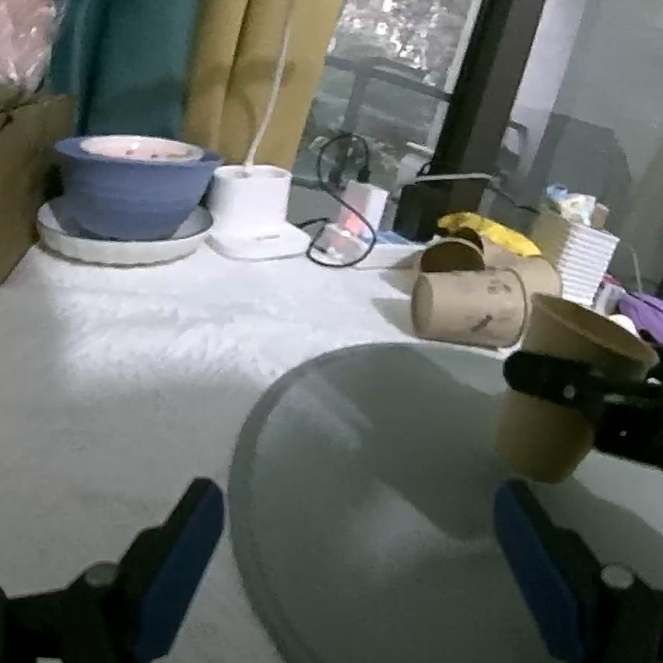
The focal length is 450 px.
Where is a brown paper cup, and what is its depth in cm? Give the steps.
Pixel: (472, 308)
Opposite edges: (468, 272), (468, 344)
Apparent span = 344 - 272 = 72 px
Physical span ~ 6.0 cm
Depth = focal length * physical span / apparent span = 450 * 6.0 / 72 = 37.5 cm
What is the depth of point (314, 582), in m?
0.157
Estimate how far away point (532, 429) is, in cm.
19.6
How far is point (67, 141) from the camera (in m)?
0.300
